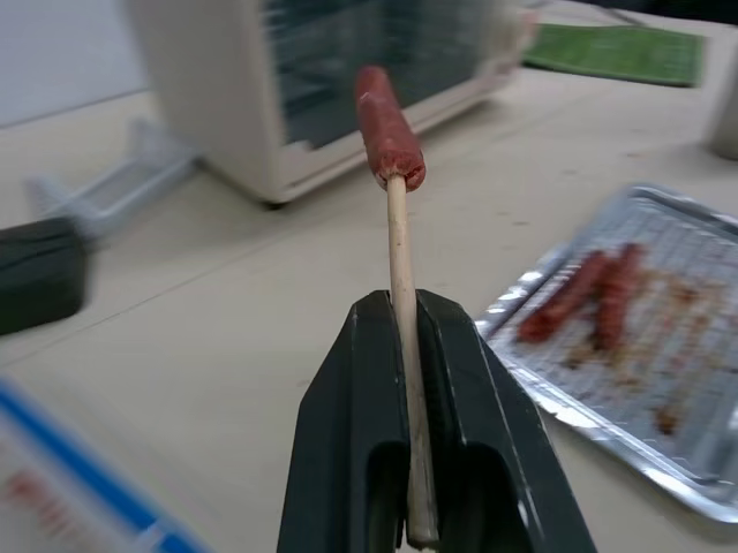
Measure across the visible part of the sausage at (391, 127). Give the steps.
True size ~ 1.5 cm
Edge pixels: (363, 136), (407, 123)
Size in pixels = sqrt((407 - 363)**2 + (136 - 123)**2) = 46 px
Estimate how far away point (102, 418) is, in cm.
23.8
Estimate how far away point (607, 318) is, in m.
0.247
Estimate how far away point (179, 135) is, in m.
0.389
